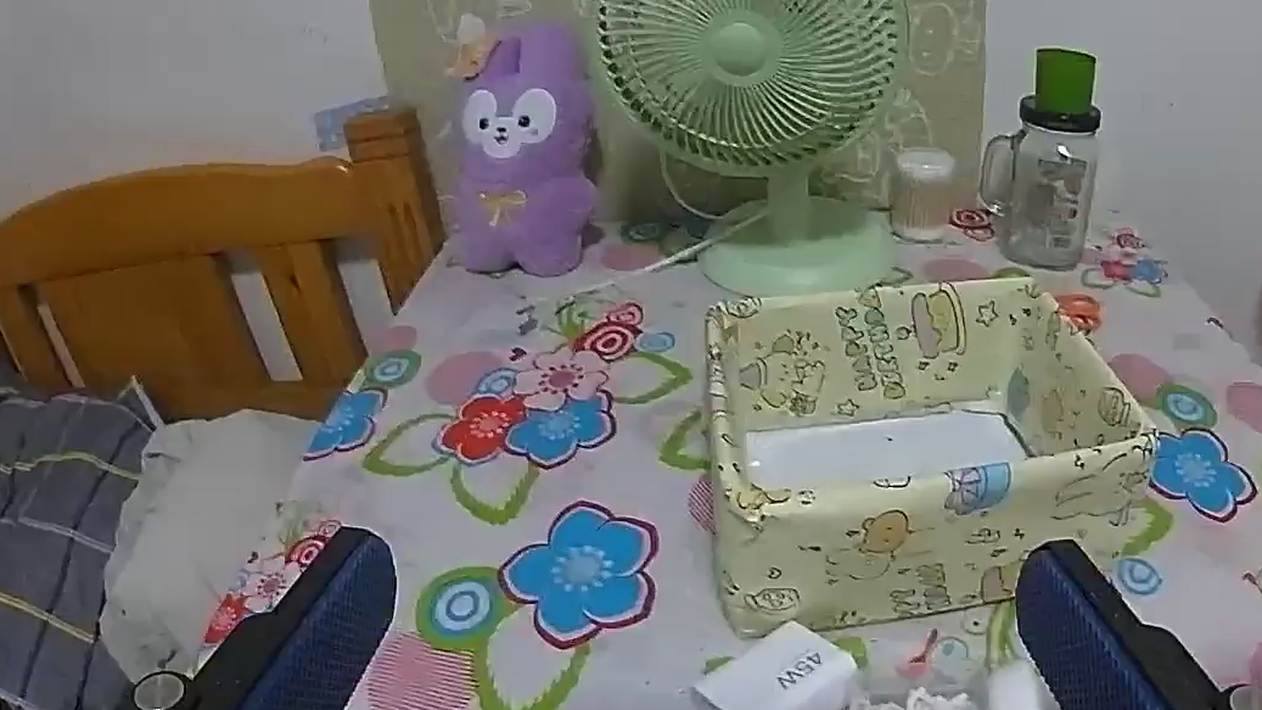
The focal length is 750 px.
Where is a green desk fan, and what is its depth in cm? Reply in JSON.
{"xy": [751, 21], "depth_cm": 44.5}
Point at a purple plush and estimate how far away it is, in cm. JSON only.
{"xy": [527, 197], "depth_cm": 63.2}
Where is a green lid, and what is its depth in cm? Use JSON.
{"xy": [1061, 76], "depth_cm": 53.5}
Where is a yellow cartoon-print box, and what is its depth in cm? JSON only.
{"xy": [831, 554], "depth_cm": 29.3}
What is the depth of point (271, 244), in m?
0.73
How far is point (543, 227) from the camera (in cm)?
64.2
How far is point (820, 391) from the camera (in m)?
0.43
